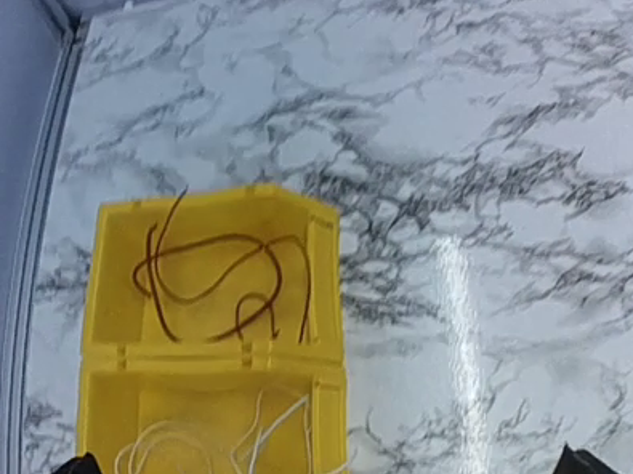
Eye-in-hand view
<question>What depth does the camera see pixel (39, 375) at, in millimetres? A rough figure will do.</question>
<answer>Approximately 430 mm.</answer>
<question>Camera-to-pixel (470, 268) range, in millimetres? A rough figure will do.</question>
<answer>Approximately 411 mm.</answer>
<question>What's the depth to pixel (584, 228), in millimetres? A rough figure will do.</question>
<answer>Approximately 409 mm.</answer>
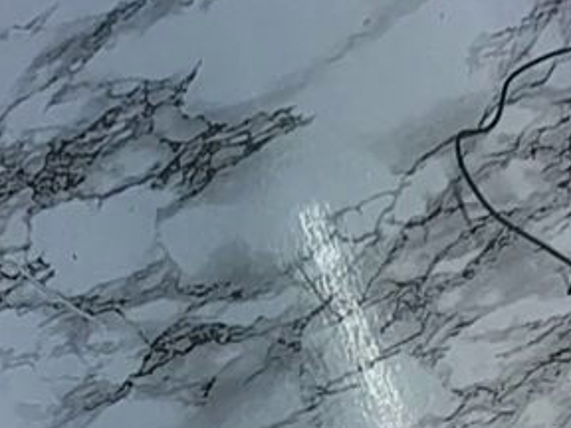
<question>What depth does the camera see pixel (460, 2) at, in millimetres? A rough figure will do.</question>
<answer>Approximately 285 mm.</answer>
<question>Camera-to-pixel (474, 323) range, in millimetres? A rough figure will do.</question>
<answer>Approximately 233 mm.</answer>
<question>What's the depth to pixel (423, 46), in millimetres? A rough figure will do.</question>
<answer>Approximately 279 mm.</answer>
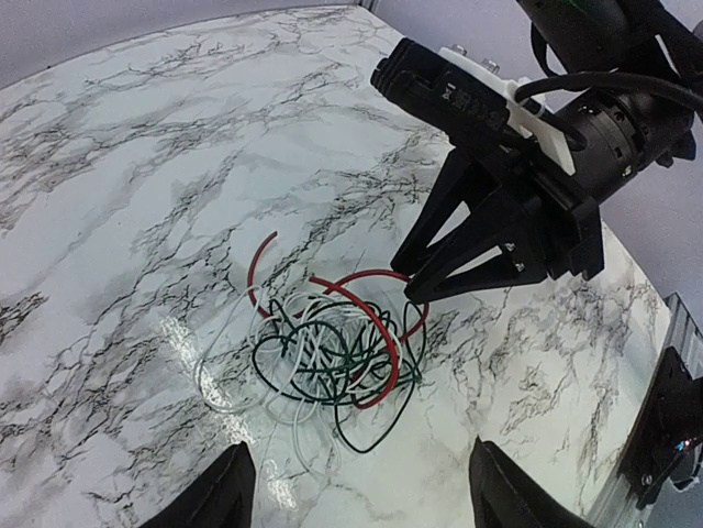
<question>What depth does the camera see pixel (345, 223) at, in millimetres? A rough figure will do.</question>
<answer>Approximately 293 mm.</answer>
<question>Camera-to-pixel (148, 367) range, in millimetres? A rough figure will do.</question>
<answer>Approximately 200 mm.</answer>
<question>What's the depth to pixel (176, 140), in millimetres? A rough figure will do.</question>
<answer>Approximately 289 mm.</answer>
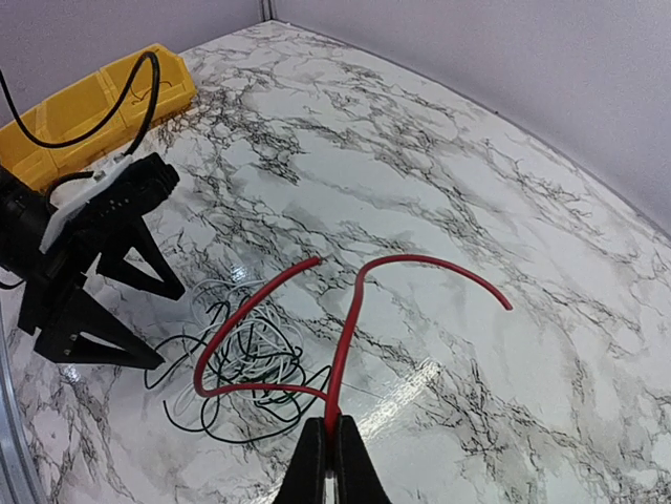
<question>What depth does the camera see pixel (590, 343) at, in millimetres? A rough figure will do.</question>
<answer>Approximately 263 mm.</answer>
<question>Camera-to-pixel (450, 360) range, in millimetres? A rough figure will do.</question>
<answer>Approximately 269 mm.</answer>
<question>What's the depth to pixel (219, 55), in millimetres? A rough figure will do.</question>
<answer>Approximately 650 mm.</answer>
